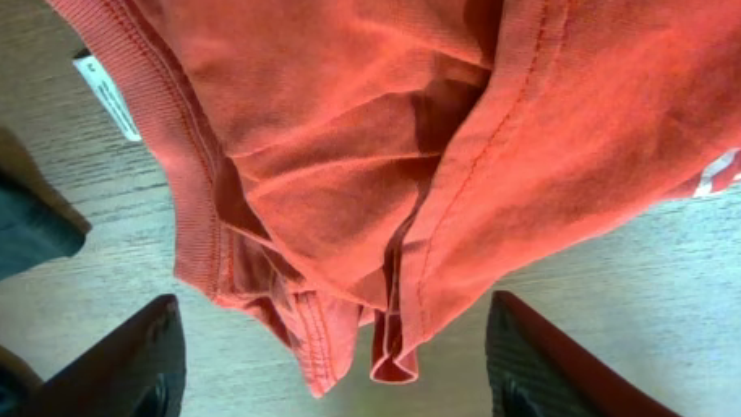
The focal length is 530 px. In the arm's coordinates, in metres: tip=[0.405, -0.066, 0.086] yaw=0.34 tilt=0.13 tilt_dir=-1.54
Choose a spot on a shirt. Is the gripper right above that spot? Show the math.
Shirt: at (354, 166)
Where the gripper would land: (343, 142)
Error right in the image ≈ 0.004 m
Error up in the image ≈ -0.008 m
Image right, in the arm's axes = (cos(yaw), sin(yaw)) = (cos(0.34), sin(0.34)) = (0.943, 0.333)
Image up, in the arm's axes = (-sin(yaw), cos(yaw)) = (-0.333, 0.943)
Move = error right × image right + error up × image up = 0.004 × (0.943, 0.333) + (-0.008) × (-0.333, 0.943) = (0.006, -0.006) m
Target = tip + move = (0.405, -0.066) + (0.006, -0.006) = (0.411, -0.072) m
Length of the move = √(0.006² + (-0.006)²) = 0.008 m
Lined up (within 0.02 m)? 0.008 < 0.02, so yes
